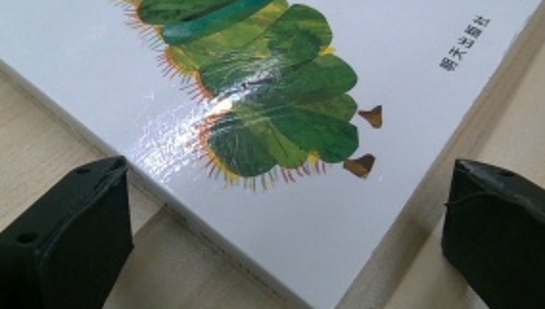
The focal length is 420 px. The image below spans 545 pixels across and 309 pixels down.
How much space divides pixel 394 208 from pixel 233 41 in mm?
55

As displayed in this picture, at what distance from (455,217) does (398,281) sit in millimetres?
22

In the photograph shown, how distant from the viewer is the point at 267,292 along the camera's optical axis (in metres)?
0.097

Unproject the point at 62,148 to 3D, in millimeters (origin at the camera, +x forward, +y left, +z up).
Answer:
(114, 59, 2)

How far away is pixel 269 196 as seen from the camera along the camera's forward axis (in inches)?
3.34

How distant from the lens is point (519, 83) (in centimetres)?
13.4

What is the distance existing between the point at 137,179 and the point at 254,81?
3.5 centimetres

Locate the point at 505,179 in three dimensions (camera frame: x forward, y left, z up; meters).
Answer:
(0.081, -0.044, -0.005)

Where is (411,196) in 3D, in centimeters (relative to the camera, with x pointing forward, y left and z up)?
(8.8, -2.9, -0.9)

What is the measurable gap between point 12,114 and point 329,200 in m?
0.097

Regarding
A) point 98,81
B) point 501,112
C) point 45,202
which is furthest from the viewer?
point 501,112

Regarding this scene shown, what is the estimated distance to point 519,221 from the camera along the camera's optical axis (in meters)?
0.072

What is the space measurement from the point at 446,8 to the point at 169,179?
0.281ft

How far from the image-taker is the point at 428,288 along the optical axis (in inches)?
3.91

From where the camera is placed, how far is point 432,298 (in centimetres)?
9.8

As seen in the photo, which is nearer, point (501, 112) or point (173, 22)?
point (173, 22)

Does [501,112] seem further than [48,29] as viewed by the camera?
Yes

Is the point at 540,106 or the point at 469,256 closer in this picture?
the point at 469,256

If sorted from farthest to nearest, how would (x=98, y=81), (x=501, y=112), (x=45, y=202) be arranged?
(x=501, y=112), (x=98, y=81), (x=45, y=202)

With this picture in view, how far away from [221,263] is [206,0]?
0.223ft

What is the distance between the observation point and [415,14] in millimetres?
112

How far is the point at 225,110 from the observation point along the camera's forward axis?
3.70 inches

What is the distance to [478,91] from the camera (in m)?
0.101
